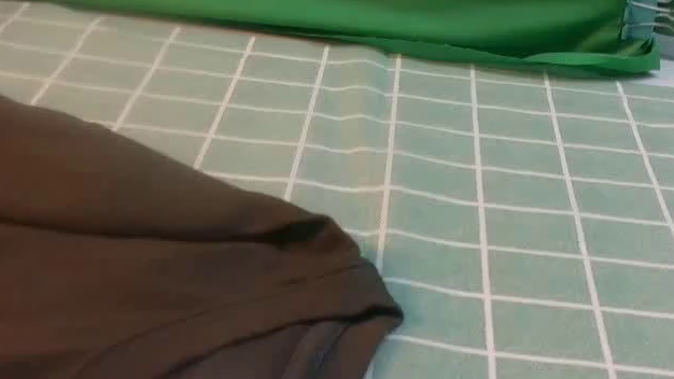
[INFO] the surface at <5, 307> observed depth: 15.7in
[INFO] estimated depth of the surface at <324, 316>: 15.8in
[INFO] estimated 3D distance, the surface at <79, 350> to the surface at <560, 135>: 12.6in
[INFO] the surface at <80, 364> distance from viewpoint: 14.6in
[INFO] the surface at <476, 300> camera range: 16.8in
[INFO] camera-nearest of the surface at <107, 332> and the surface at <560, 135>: the surface at <107, 332>
